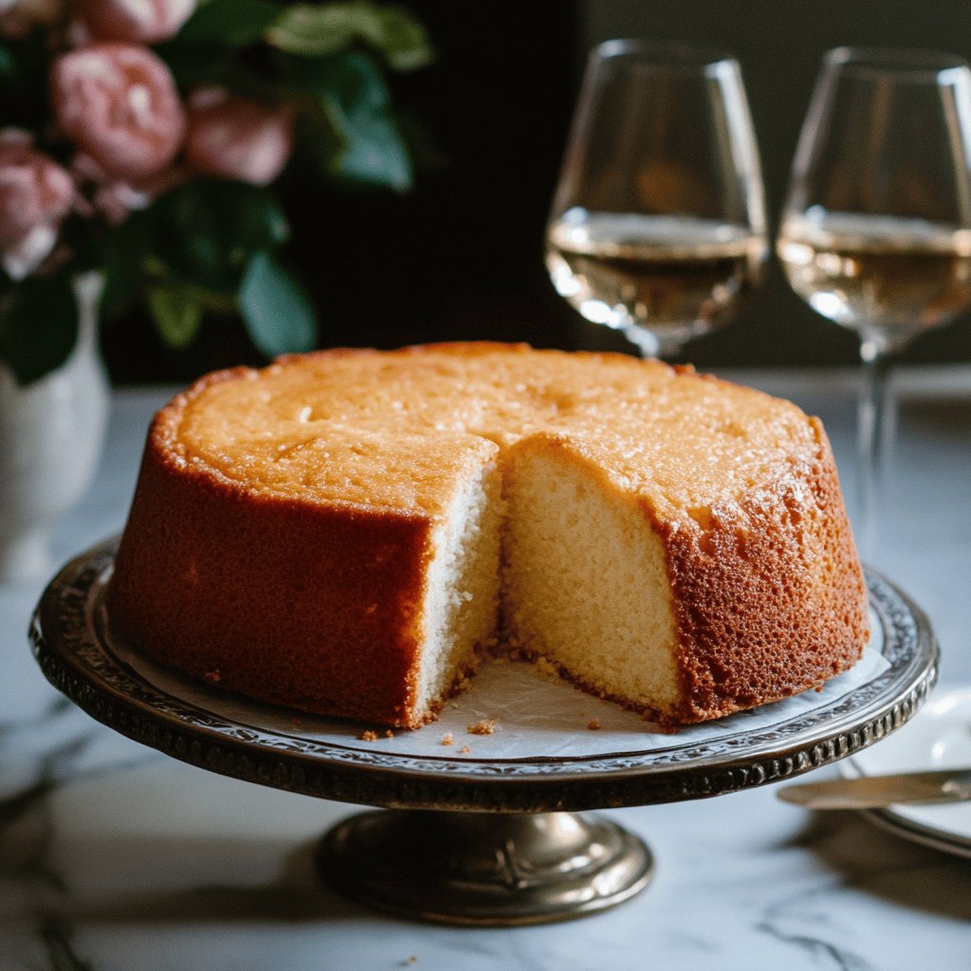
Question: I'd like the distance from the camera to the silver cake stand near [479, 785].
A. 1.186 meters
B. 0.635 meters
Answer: B

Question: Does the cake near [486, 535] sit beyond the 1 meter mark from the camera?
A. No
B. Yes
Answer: A

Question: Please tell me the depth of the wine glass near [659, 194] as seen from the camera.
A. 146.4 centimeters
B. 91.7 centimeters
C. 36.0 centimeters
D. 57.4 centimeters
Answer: B

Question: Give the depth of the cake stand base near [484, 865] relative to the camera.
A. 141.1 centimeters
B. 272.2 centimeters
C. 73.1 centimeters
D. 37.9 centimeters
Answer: C

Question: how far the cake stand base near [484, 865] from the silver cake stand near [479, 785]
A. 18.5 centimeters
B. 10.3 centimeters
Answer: B

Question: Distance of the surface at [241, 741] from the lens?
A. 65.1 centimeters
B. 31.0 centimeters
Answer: A

